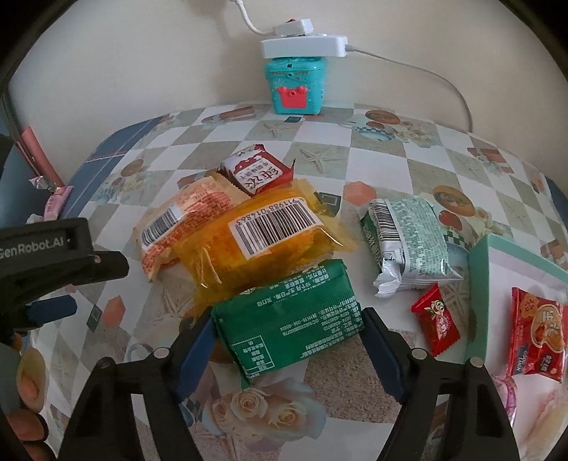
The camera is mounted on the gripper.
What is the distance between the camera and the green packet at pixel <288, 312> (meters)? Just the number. 0.10
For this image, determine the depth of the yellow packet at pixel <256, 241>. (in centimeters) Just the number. 12
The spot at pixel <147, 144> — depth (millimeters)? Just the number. 297
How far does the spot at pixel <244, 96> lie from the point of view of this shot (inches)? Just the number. 13
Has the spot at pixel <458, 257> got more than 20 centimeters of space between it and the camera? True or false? false
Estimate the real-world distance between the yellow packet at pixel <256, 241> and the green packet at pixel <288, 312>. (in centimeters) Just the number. 4
